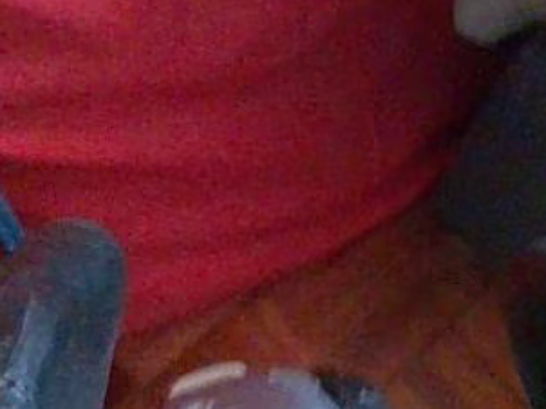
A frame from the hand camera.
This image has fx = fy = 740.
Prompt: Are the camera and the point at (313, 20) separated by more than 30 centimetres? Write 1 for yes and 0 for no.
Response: 1

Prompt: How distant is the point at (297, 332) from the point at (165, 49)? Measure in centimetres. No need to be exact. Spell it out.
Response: twenty-eight centimetres

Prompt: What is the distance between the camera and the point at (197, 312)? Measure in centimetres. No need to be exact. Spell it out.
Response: fifty-four centimetres

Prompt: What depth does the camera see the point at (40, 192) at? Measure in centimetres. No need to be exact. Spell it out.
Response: thirty-seven centimetres

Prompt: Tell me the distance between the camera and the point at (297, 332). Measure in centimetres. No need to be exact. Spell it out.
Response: fifty-five centimetres

